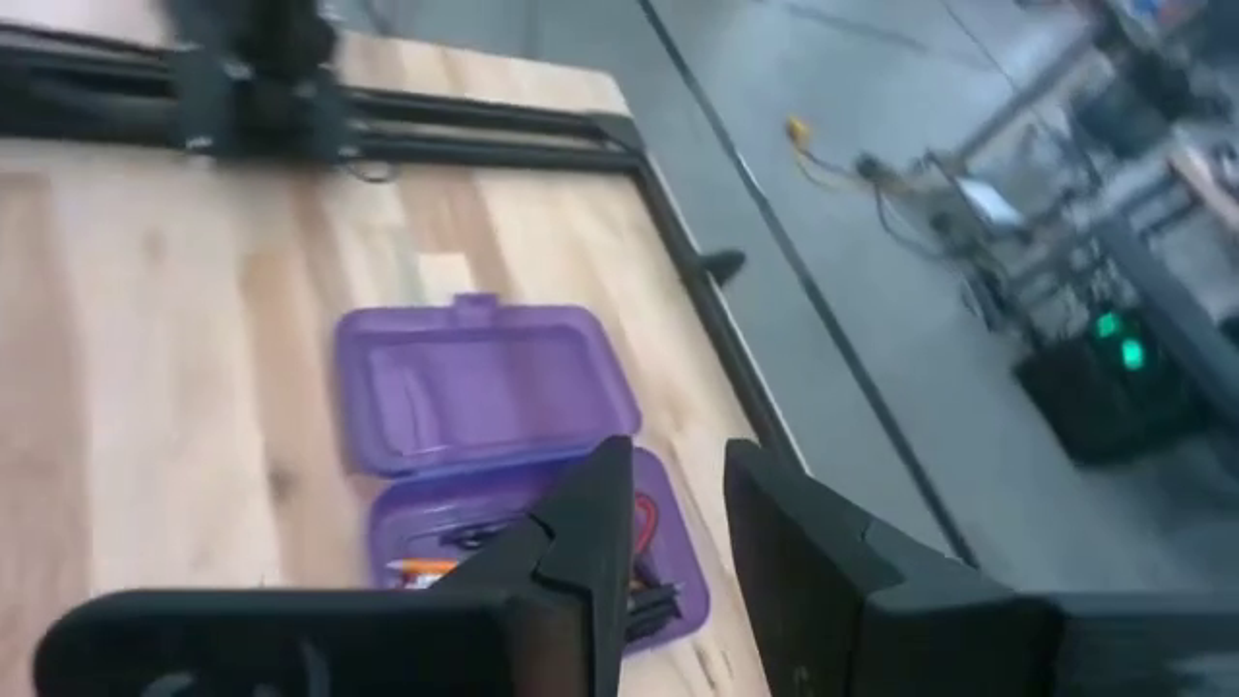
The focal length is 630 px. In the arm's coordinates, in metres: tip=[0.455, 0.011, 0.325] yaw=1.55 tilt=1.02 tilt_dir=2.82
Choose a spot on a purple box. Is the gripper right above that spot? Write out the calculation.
Purple box: at (484, 386)
Where the gripper would land: (392, 679)
Gap right in the picture ~ 0.030 m
Gap up in the picture ~ 0.208 m
Picture right, in the arm's axes = (cos(yaw), sin(yaw)) = (cos(1.55), sin(1.55)) = (0.021, 1.000)
Picture up, in the arm's axes = (-sin(yaw), cos(yaw)) = (-1.000, 0.021)
Move = gap right * picture right + gap up * picture up = 0.030 * (0.021, 1.000) + 0.208 * (-1.000, 0.021) = (-0.207, 0.034) m
Target = tip + move = (0.455, 0.011) + (-0.207, 0.034) = (0.248, 0.045) m
Length of the move = sqrt((-0.207)**2 + 0.034**2) = 0.210 m
Lined up (within 0.02 m)? 0.210 >= 0.02, so no
